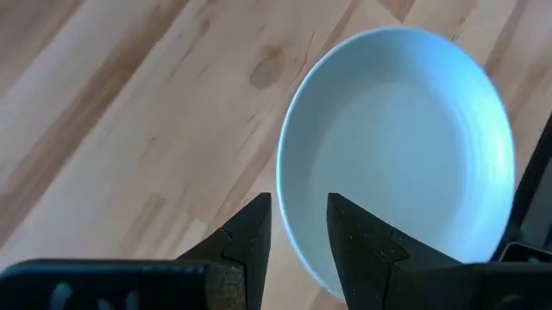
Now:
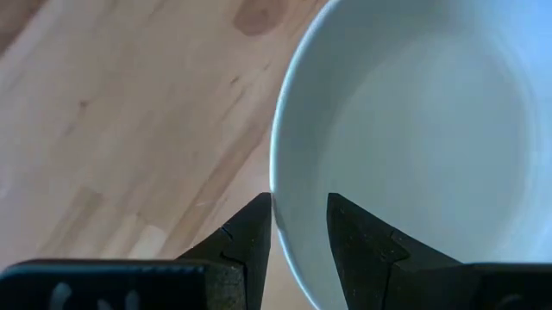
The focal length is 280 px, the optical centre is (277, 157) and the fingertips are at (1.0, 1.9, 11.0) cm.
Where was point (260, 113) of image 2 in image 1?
[267, 141]
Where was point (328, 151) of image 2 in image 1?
[316, 166]
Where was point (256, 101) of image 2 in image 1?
[265, 133]
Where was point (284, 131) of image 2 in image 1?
[286, 151]
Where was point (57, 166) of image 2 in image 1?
[135, 180]
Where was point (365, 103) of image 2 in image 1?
[340, 132]
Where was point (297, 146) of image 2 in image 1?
[294, 164]
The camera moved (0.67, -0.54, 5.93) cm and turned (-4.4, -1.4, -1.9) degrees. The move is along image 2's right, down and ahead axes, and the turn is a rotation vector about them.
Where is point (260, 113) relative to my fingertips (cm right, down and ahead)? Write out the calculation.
In image 1: (267, 141)
Lens distortion: small
Corrected for the turn = (267, 141) rotated by (4.4, 1.4, 1.9) degrees = (275, 119)
Shift in x = 275 - 260 = 15 px
Pixels from centre = 275 - 277 = -2 px
Depth = (focal length * move right - pixels from centre * move ahead) / shift = (280 * 0.67 - (-2) * 5.93) / 15 = (187.6 - (-11.86)) / 15 = 199.46 / 15 = 13.3 cm
Right of the camera = (x - centre x) * depth / focal length = (260 - 277) * 13.3 / 280 = -0.8 cm
Down from the camera = (y - centre y) * depth / focal length = (113 - 157) * 13.3 / 280 = -2.1 cm
From the fingertips = (right, down, depth) - fingertips = (-0.8, -2.1, 13.3) - (1.0, 1.9, 11.0) = (-1.8, -4.0, 2.3) cm
Between the fingers? no
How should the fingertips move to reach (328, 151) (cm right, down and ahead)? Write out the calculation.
In image 1: (316, 166)
Lens distortion: small
Corrected for the turn = (316, 166) rotated by (4.4, 1.4, 1.9) degrees = (323, 146)
Shift in x = 323 - 328 = -5 px, too small to triangulate
Estimated depth: about 13.6 cm
Right of the camera = (x - centre x) * depth / focal length = (328 - 277) * 13.6 / 280 = 2.5 cm
Down from the camera = (y - centre y) * depth / focal length = (151 - 157) * 13.6 / 280 = -0.3 cm
From the fingertips = (right, down, depth) - fingertips = (2.5, -0.3, 13.6) - (1.0, 1.9, 11.0) = (1.5, -2.2, 2.6) cm
Between the fingers? no
